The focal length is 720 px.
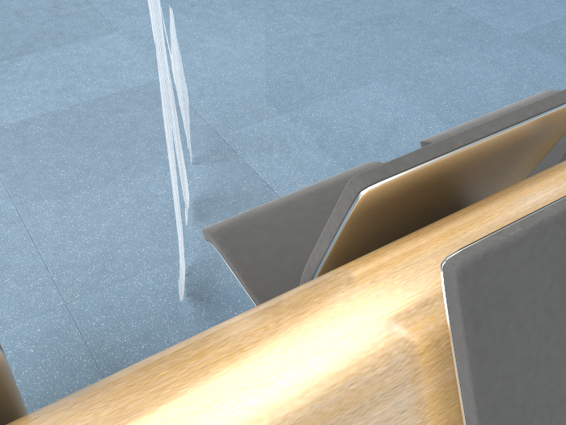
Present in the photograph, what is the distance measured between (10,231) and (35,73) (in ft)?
3.25

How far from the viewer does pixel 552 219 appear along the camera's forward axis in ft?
2.95

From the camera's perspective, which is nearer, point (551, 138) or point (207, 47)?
point (551, 138)

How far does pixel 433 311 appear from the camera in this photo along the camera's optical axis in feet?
3.11

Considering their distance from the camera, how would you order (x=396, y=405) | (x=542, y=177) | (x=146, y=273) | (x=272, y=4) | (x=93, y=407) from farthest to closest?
(x=272, y=4)
(x=146, y=273)
(x=542, y=177)
(x=396, y=405)
(x=93, y=407)

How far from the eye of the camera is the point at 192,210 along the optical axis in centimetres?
230

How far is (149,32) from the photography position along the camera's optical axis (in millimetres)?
3238

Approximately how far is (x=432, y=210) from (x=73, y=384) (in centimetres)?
106

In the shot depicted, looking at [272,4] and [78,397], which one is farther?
[272,4]

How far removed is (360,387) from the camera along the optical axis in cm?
89

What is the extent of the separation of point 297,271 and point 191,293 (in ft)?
1.89

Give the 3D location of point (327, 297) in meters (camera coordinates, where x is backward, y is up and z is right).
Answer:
(-0.95, -0.11, 0.06)

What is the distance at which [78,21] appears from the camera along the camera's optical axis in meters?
3.33

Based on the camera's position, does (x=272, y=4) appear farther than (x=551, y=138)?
Yes

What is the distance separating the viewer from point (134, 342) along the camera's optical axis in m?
1.90

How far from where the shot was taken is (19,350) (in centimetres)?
188

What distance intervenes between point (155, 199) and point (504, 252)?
162cm

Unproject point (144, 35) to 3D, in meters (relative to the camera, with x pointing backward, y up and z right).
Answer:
(-3.22, 0.80, -0.62)

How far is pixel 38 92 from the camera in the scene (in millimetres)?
2850

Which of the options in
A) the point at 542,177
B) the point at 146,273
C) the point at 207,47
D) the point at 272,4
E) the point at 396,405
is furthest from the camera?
the point at 272,4

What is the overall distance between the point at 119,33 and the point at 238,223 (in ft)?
6.29

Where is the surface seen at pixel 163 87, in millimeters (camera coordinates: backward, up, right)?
(-1755, 305, -292)

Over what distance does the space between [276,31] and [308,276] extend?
2236 millimetres
